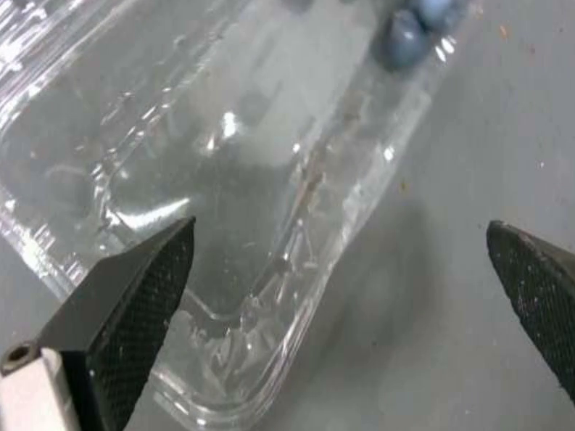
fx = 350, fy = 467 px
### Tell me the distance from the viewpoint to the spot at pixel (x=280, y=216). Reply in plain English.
The distance from the camera to the spot at pixel (x=280, y=216) comes out to 14.3 centimeters.

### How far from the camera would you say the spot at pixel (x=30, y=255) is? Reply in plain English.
The spot at pixel (x=30, y=255) has a depth from the camera of 12.5 centimeters.

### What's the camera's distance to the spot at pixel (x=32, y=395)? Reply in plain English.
The depth of the spot at pixel (x=32, y=395) is 6.4 centimeters.

